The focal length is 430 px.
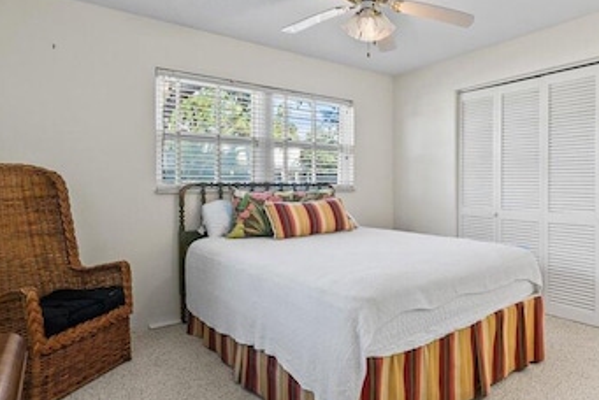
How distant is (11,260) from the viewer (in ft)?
10.3

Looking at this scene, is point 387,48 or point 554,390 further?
point 387,48

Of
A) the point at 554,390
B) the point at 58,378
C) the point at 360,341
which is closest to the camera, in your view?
the point at 360,341

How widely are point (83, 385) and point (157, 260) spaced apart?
47.7 inches

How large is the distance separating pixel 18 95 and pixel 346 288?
2817mm

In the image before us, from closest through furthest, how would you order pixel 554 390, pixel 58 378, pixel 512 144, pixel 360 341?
pixel 360 341, pixel 554 390, pixel 58 378, pixel 512 144

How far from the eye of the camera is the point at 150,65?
3.87m

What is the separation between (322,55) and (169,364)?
10.1ft

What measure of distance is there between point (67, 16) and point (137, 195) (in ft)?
4.59

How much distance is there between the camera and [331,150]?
15.7ft

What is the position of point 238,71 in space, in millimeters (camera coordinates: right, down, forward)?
(-511, -1205, 4197)

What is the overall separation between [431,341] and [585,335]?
179 centimetres

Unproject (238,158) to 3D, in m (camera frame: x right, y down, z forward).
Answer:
(-0.51, -0.40, 4.27)

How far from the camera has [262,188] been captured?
14.3 feet

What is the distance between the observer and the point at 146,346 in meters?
3.50

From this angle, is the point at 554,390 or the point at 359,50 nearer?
the point at 554,390

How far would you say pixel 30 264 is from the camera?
3196 millimetres

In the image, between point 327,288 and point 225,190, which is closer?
point 327,288

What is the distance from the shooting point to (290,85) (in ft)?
14.6

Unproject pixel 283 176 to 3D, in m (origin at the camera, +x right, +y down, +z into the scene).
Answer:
(-0.10, -0.25, 4.50)

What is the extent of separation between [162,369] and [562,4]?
3799 millimetres

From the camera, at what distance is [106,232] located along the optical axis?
3744mm

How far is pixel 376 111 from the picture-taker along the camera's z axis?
5053 mm
